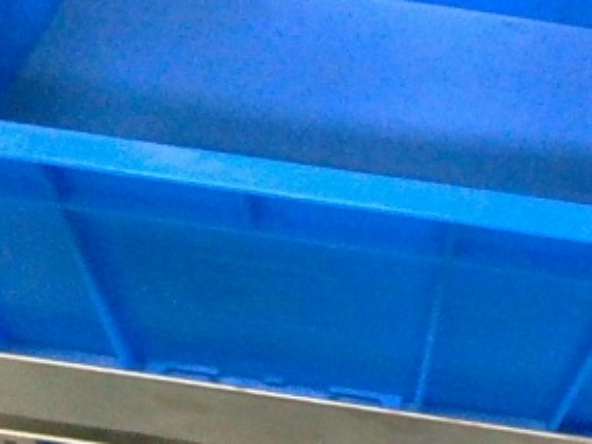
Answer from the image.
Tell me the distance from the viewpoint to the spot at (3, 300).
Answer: Approximately 36.8 cm.
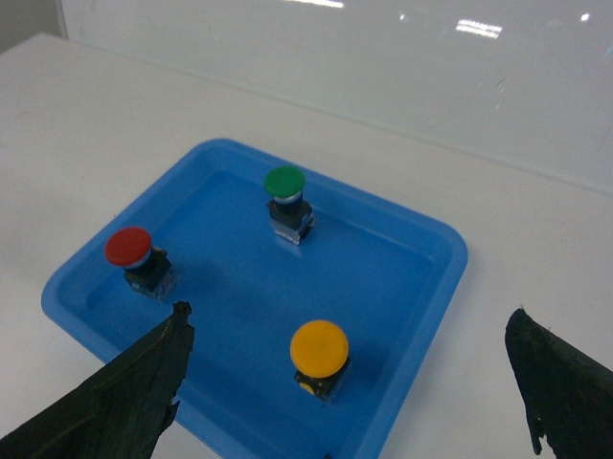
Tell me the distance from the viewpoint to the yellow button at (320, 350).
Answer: Approximately 24.9 cm.
